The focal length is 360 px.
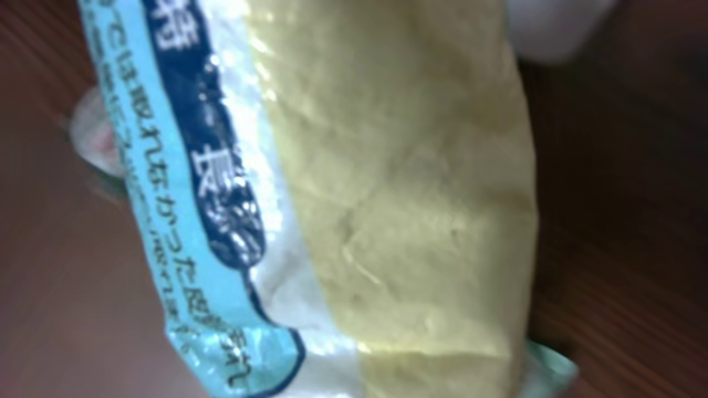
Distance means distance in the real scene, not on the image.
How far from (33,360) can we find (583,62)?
1.295ft

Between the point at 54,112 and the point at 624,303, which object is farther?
the point at 54,112

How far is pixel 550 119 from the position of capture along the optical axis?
7.97 inches

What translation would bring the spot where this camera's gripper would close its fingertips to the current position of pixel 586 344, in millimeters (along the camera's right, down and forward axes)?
(123, 42, 91)

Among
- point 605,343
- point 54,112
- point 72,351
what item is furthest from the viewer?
point 54,112

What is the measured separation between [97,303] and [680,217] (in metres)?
0.349

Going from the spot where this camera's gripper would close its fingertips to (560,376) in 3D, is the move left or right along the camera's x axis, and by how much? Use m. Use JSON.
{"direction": "right", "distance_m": 0.109}

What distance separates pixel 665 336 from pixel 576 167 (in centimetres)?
9.5

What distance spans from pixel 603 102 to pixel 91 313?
0.342 meters

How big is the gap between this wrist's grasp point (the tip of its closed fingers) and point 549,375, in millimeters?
148

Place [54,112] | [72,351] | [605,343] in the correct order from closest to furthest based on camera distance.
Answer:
[605,343]
[72,351]
[54,112]

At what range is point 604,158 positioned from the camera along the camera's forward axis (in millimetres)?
196

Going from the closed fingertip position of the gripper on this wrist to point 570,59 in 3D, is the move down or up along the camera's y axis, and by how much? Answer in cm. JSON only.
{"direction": "up", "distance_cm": 11.5}

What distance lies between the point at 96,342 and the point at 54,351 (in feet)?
0.106

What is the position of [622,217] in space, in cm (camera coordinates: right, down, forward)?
(14.5, 1.1, 19.0)

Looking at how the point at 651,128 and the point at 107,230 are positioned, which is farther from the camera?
the point at 107,230

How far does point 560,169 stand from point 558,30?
82 mm

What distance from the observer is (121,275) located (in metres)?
0.235

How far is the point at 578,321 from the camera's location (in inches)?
7.38

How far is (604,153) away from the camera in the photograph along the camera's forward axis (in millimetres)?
196

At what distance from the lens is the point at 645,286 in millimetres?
184

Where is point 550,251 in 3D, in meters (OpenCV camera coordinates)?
(0.108, 0.029, 0.194)

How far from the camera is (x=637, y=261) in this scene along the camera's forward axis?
18.7 cm

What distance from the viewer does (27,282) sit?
247mm

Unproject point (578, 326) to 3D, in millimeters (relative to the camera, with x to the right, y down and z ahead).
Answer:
(120, 68, 187)

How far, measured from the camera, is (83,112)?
22.8 centimetres
